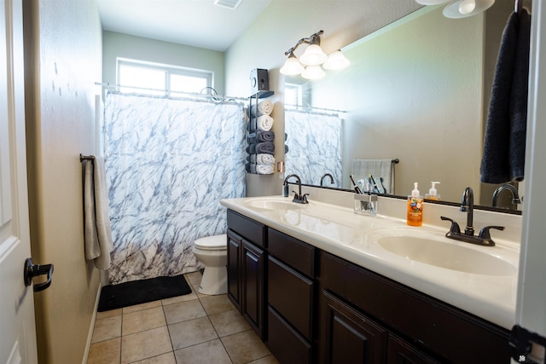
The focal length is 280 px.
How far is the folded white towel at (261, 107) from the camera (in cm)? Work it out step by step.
Edges: (249, 109), (274, 106)
True size ≈ 23.0 cm
Size in the image = √((274 − 249)² + (109 − 106)²) = 25 px
Distance from the camera = focal length × true size / size in the image = 280 × 23.0 / 25 = 257.6 cm
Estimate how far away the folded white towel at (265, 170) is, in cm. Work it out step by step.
Edges: (255, 169), (273, 169)
True size ≈ 16.5 cm
Size in the image = 273 − 255 = 18 px
Distance from the camera = focal length × true size / size in the image = 280 × 16.5 / 18 = 256.7 cm
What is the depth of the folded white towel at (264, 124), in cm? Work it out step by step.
Edges: (256, 122), (273, 122)
True size ≈ 15.7 cm
Size in the image = 273 − 256 = 17 px
Distance from the camera = focal length × true size / size in the image = 280 × 15.7 / 17 = 258.6 cm
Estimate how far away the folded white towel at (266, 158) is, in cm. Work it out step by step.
Edges: (256, 158), (275, 159)
True size ≈ 17.4 cm
Size in the image = √((275 − 256)² + (159 − 158)²) = 19 px
Distance from the camera = focal length × true size / size in the image = 280 × 17.4 / 19 = 256.4 cm
